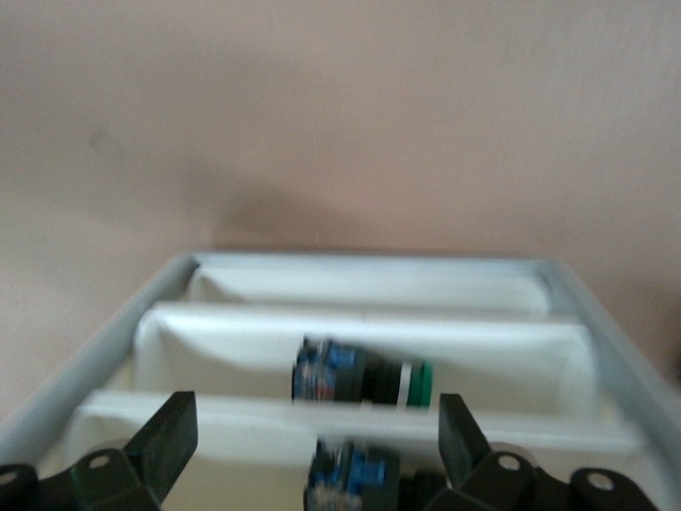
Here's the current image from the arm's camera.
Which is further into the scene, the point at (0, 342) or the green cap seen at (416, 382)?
point at (0, 342)
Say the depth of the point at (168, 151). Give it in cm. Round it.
30
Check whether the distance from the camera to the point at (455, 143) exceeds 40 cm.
no
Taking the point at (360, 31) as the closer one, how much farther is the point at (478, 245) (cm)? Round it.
5
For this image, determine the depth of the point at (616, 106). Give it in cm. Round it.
25
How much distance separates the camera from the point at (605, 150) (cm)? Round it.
26
